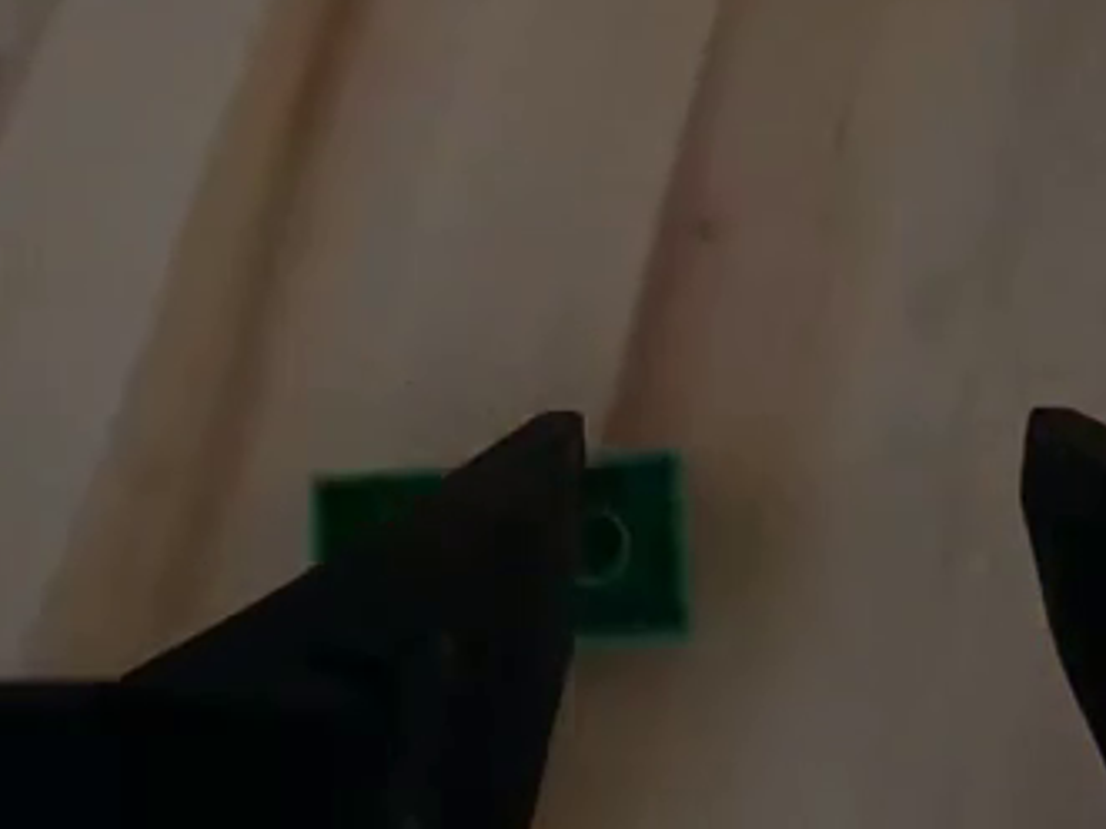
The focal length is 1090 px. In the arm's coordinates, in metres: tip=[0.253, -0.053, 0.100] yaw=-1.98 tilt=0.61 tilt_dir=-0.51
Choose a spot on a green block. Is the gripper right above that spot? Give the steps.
Green block: at (629, 583)
Going straight down, the gripper lands at: (733, 510)
Error right in the picture ~ -0.020 m
Error up in the picture ~ -0.013 m
Picture right, in the arm's axes = (cos(yaw), sin(yaw)) = (cos(-1.98), sin(-1.98)) = (-0.398, -0.917)
Picture up, in the arm's axes = (-sin(yaw), cos(yaw)) = (0.917, -0.398)
Move = error right * picture right + error up * picture up = -0.020 * (-0.398, -0.917) + (-0.013) * (0.917, -0.398) = (-0.004, 0.024) m
Target = tip + move = (0.253, -0.053) + (-0.004, 0.024) = (0.249, -0.029) m
Distance to move = sqrt((-0.004)**2 + 0.024**2) = 0.024 m
Lined up (within 0.02 m)? 0.024 >= 0.02, so no
